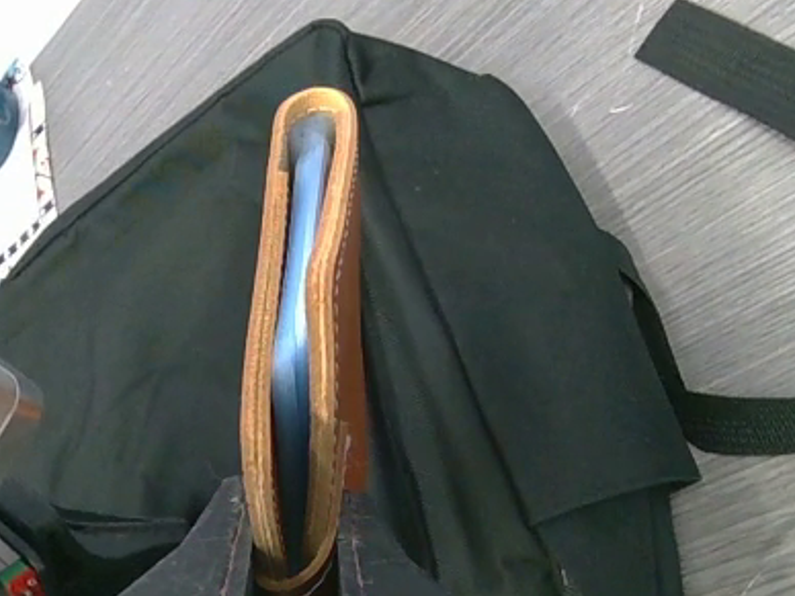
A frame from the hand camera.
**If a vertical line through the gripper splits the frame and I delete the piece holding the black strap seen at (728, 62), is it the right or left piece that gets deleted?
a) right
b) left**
a)

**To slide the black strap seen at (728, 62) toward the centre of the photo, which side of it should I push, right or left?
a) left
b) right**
b)

